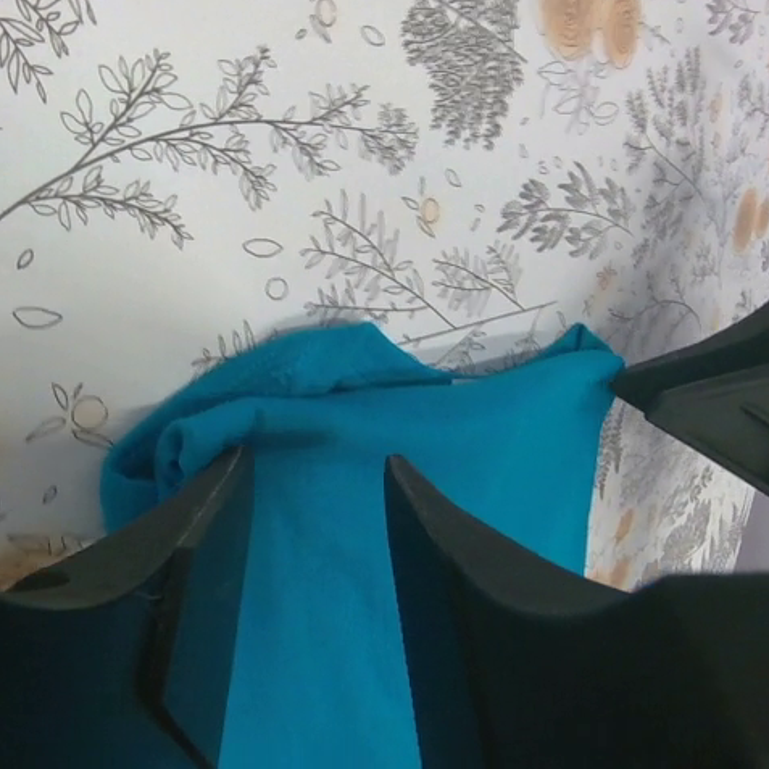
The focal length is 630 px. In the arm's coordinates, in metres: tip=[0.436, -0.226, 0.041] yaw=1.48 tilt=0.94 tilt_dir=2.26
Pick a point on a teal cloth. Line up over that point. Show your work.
Teal cloth: pixel (326, 402)
Where the gripper would land: (277, 449)
Gap right in the picture ≈ 0.016 m
Gap up in the picture ≈ 0.010 m
Picture right, in the arm's axes = (cos(yaw), sin(yaw)) = (cos(1.48), sin(1.48)) = (0.091, 0.996)
Picture up, in the arm's axes = (-sin(yaw), cos(yaw)) = (-0.996, 0.091)
Move = gap right * picture right + gap up * picture up = 0.016 * (0.091, 0.996) + 0.010 * (-0.996, 0.091) = (-0.009, 0.017) m
Goal = tip + move = (0.436, -0.226) + (-0.009, 0.017) = (0.427, -0.209) m
Distance to move = sqrt((-0.009)^2 + 0.017^2) = 0.019 m
Lined up before moving (within 0.02 m)? 0.019 < 0.02, so yes
